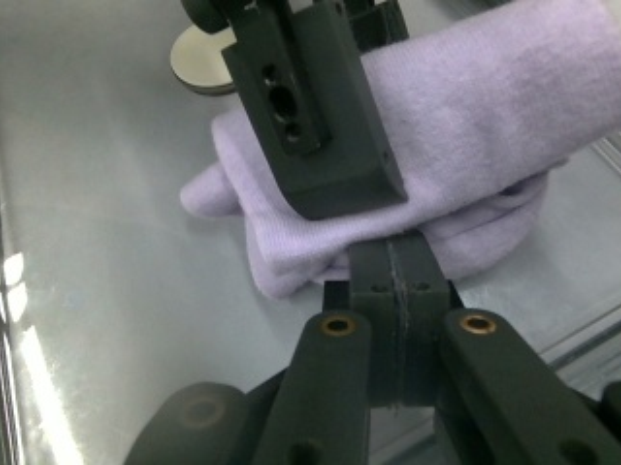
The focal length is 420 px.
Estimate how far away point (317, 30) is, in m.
0.069
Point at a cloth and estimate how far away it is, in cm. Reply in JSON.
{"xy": [505, 90], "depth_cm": 7.8}
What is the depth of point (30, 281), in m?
0.123
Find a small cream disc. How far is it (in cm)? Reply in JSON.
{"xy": [196, 62], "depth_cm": 15.0}
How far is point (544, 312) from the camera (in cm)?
10.7
